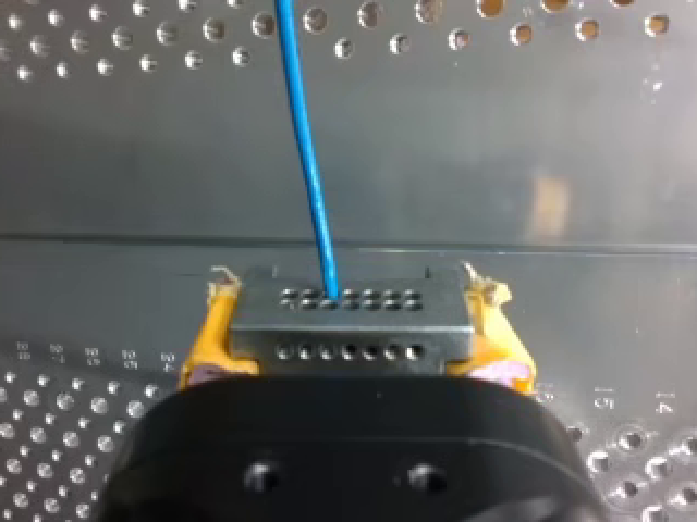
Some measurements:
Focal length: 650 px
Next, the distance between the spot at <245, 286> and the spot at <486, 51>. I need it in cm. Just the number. 15.8
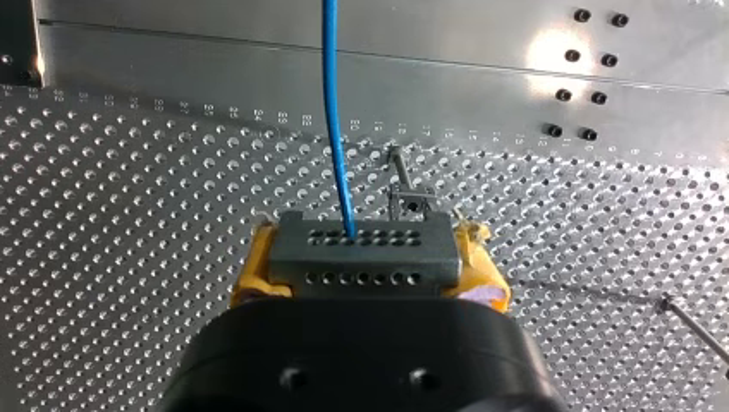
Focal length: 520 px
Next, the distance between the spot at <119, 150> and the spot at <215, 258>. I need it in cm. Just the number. 12.9
